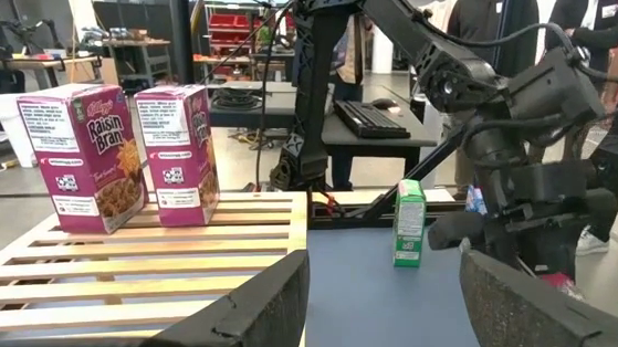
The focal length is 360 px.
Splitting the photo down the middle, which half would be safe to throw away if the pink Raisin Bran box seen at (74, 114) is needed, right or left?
right
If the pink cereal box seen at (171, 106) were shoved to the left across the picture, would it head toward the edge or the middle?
the edge
